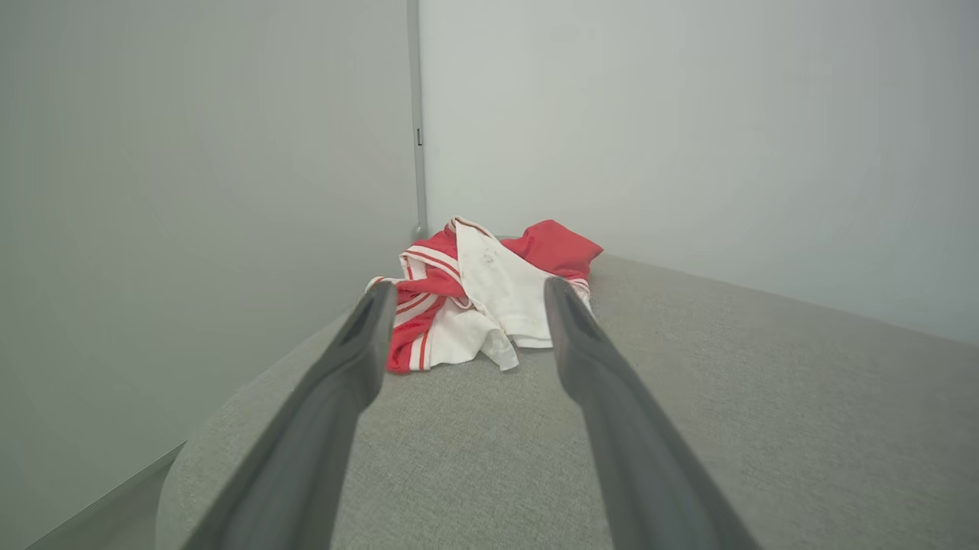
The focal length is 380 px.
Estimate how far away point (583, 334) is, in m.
0.082
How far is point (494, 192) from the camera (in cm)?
82.2
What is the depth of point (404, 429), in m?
0.271
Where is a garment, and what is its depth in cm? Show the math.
Position in the image: (470, 287)
Edge pixels: (483, 227), (487, 355)
Size in pixels = √((487 − 483)² + (355 − 227)²) = 128 px
Actual size ≈ 12.4 cm
Distance from the camera = focal length × actual size ÷ size in pixels = 380 × 12.4 ÷ 128 = 36.8 cm
